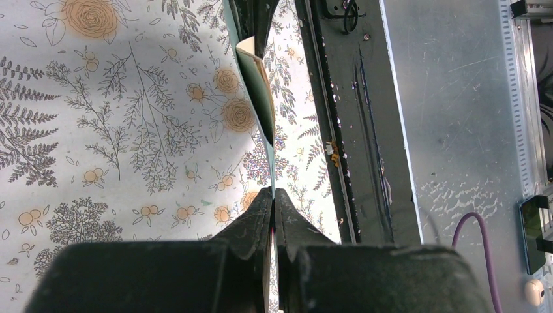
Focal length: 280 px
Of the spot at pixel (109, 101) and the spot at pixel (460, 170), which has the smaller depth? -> the spot at pixel (109, 101)
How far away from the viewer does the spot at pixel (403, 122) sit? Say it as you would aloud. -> forty-five centimetres
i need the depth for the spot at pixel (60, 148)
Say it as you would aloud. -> twenty-six centimetres
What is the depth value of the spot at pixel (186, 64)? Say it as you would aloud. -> thirty-one centimetres
